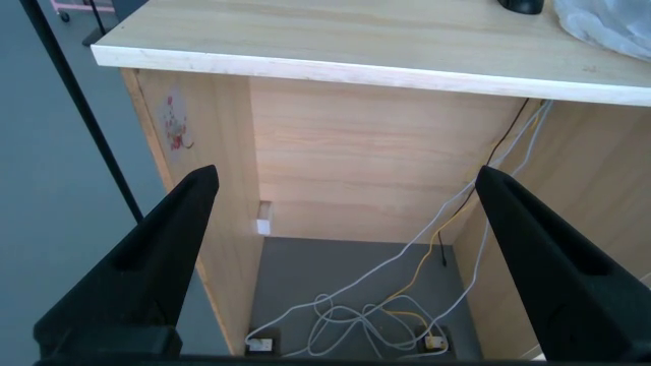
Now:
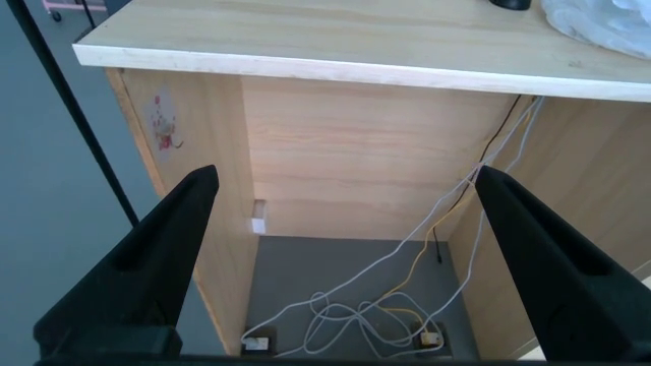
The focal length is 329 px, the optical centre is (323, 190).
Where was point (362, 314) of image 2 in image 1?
[366, 317]
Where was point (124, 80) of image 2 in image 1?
[139, 81]
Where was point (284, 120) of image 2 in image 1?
[291, 122]
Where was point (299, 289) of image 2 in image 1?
[303, 290]
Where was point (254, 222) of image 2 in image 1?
[259, 223]
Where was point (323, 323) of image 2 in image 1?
[327, 325]
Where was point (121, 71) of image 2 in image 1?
[136, 72]
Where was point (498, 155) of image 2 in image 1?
[505, 158]
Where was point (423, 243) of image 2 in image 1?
[428, 246]
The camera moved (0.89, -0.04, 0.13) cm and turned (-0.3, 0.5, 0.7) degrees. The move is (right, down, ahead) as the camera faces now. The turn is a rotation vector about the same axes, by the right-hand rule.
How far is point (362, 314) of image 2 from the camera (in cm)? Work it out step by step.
Same point in image 1: (366, 317)
Lens distortion: small
Corrected for the turn = (366, 317) rotated by (0.3, -0.5, -0.7) degrees = (365, 314)
Parallax in x = 365 - 362 = 3 px, too small to triangulate
Estimated depth ~ 115.1 cm
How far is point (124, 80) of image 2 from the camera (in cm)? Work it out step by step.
Same point in image 1: (139, 81)
Lens distortion: small
Corrected for the turn = (139, 81) rotated by (0.3, -0.5, -0.7) degrees = (134, 81)
Parallax in x = 134 - 124 = 10 px
Pixels from centre = 134 - 323 = -189 px
Depth = (focal length * move right - pixels from centre * move ahead) / parallax = (329 * 0.89 - (-189) * 0.13) / 10 = (292.81 - (-24.57)) / 10 = 317.38 / 10 = 31.7 cm
